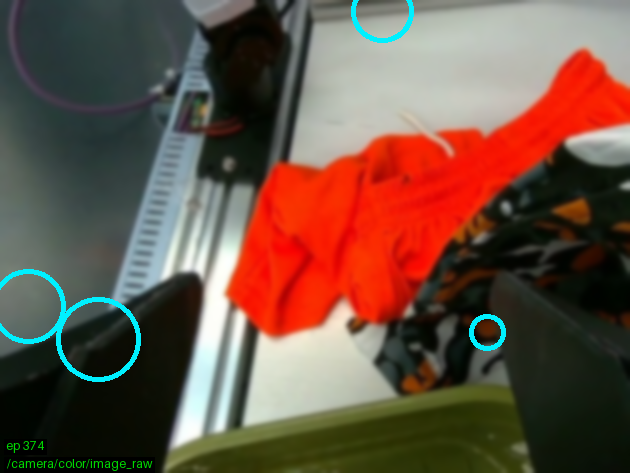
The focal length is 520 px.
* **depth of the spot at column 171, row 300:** 12.9 cm
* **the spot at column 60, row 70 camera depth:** 61.2 cm
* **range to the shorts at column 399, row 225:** 43.0 cm
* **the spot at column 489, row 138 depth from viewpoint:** 46.2 cm
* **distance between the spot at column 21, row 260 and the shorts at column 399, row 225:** 36.1 cm
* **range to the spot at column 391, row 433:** 35.1 cm
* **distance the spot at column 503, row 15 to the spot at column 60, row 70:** 52.4 cm
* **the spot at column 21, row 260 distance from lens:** 51.3 cm
